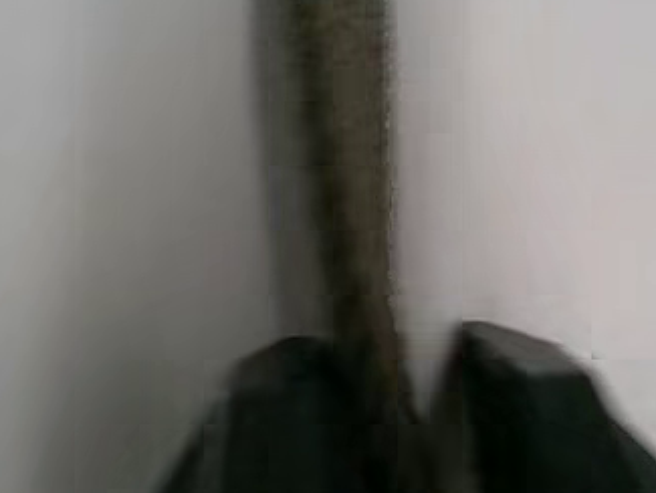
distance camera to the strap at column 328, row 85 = 0.100 m
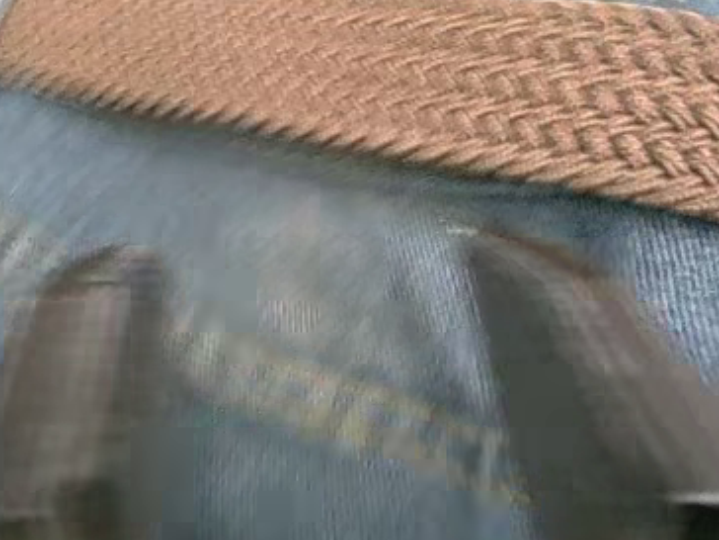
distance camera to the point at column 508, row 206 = 0.129 m
